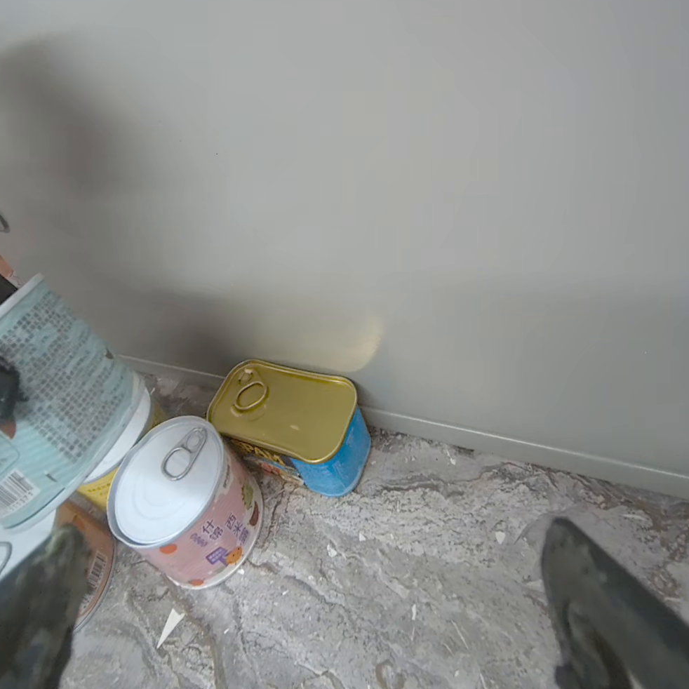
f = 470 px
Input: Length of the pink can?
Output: 9.3 centimetres.
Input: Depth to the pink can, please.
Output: 26.3 centimetres.
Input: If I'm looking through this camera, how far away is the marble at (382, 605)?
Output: 24.9 centimetres.
